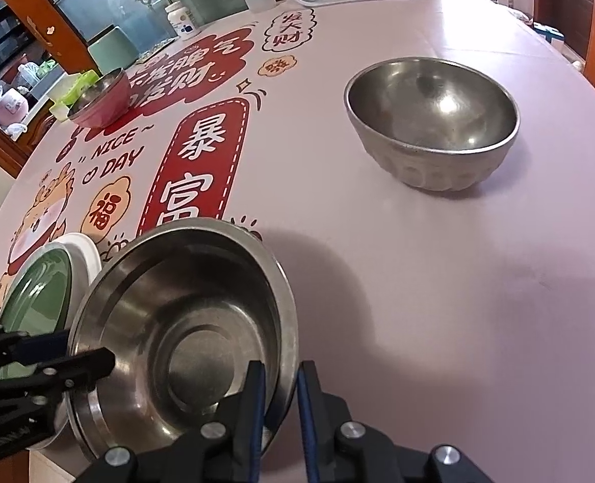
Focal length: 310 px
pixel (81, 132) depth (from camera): 0.482 m.
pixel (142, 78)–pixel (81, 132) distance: 0.162 m.
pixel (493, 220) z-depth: 0.171 m.
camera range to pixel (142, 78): 0.514 m.
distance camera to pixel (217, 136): 0.292 m.
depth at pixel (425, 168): 0.153 m.
